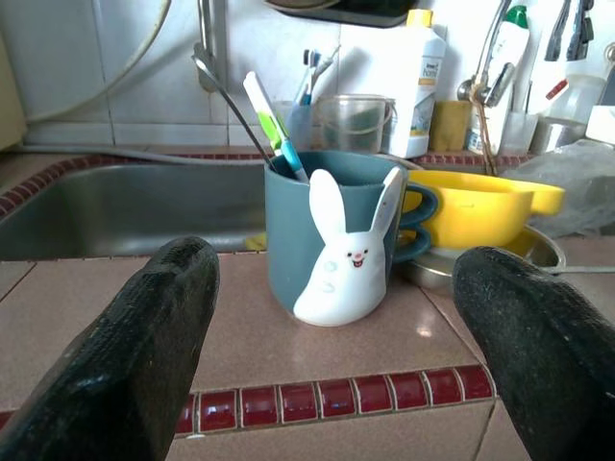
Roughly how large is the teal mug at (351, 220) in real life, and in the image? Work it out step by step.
Physical size ~ 11.0 cm
Edge pixels: (351, 153), (351, 321)
Size in pixels = 321 - 153 = 168 px
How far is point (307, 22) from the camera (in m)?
0.631
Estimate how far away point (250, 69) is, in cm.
64.4
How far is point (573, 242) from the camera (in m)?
0.377
